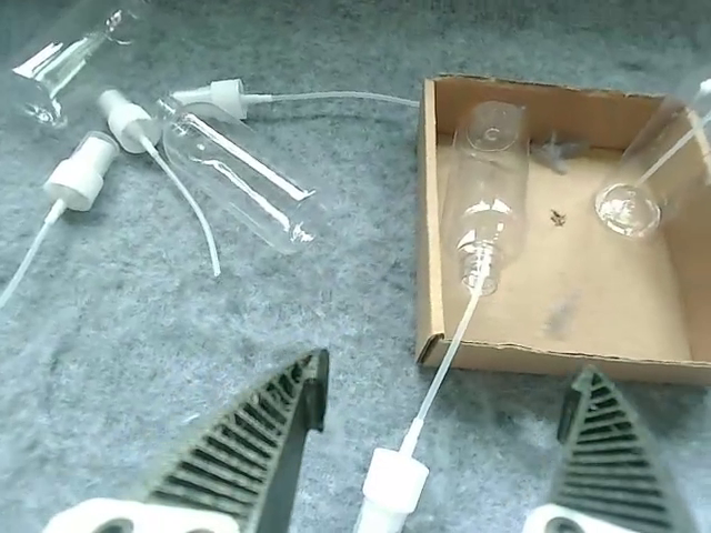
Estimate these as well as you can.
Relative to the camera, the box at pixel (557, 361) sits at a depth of 23.1cm.
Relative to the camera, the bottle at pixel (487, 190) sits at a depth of 28.9cm.
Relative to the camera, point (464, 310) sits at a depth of 25.9cm.
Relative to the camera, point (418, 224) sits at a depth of 27.8cm.
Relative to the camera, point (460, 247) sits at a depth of 27.6cm.
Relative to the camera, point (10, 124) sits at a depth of 29.4cm.
